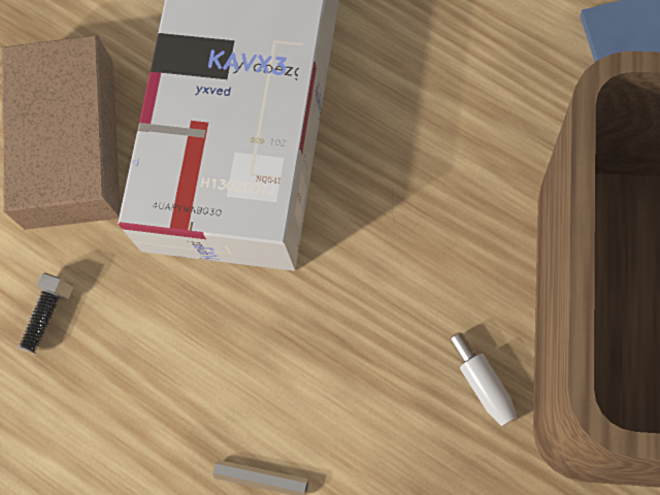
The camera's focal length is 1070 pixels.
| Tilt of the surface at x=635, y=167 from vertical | 0 degrees |
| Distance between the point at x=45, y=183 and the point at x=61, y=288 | 39 mm |
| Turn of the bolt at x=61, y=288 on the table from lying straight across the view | 71 degrees |
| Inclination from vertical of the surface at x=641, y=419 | 90 degrees |
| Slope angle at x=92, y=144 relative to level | 0 degrees |
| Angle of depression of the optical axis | 73 degrees |
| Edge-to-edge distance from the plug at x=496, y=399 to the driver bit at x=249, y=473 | 66 mm |
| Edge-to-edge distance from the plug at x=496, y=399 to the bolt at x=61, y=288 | 141 mm |
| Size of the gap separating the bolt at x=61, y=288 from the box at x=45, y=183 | 20 mm |
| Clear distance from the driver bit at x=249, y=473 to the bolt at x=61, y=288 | 79 mm |
